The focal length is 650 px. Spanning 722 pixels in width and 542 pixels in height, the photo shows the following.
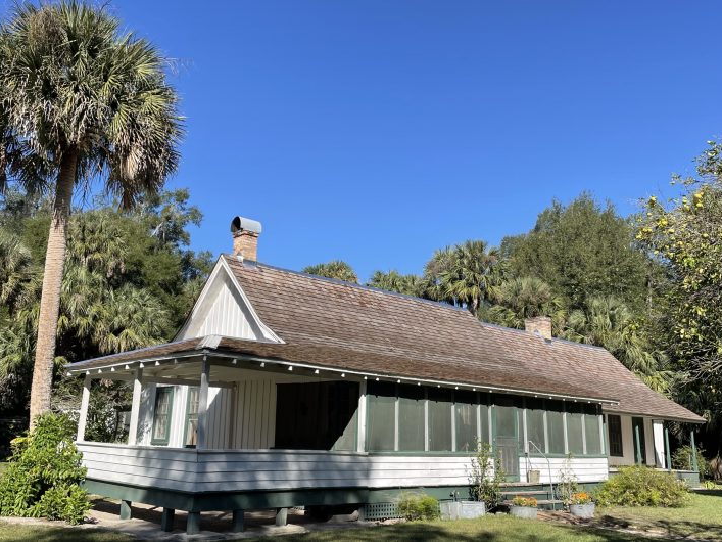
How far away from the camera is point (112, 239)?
31448 millimetres

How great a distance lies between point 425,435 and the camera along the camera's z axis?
1490cm

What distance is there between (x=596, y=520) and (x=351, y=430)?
237 inches

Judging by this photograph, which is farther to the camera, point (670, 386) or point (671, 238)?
point (670, 386)

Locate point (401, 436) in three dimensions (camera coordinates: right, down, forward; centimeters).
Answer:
(91, 366, 1445)

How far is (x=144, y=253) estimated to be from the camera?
4140 cm

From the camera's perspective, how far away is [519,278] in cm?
4114

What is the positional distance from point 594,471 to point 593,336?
16.5 meters

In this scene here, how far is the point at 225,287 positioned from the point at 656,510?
12670 mm

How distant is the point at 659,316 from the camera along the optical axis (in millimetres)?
10359

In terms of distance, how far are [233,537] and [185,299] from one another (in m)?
31.4

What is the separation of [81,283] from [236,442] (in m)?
13.0

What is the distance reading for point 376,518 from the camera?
44.8ft

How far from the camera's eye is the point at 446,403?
15533 mm

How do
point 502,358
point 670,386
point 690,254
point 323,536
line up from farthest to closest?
point 670,386, point 502,358, point 323,536, point 690,254

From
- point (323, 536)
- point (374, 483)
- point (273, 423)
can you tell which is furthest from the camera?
point (273, 423)

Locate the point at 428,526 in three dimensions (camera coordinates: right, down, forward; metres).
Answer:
(1.31, 4.96, 12.66)

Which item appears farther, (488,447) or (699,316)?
(488,447)

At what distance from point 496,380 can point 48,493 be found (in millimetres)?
10243

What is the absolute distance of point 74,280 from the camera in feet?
86.0

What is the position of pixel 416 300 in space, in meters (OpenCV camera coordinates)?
(1.81, 0.96, 21.30)

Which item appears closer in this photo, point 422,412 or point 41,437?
point 41,437

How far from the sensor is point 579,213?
182ft
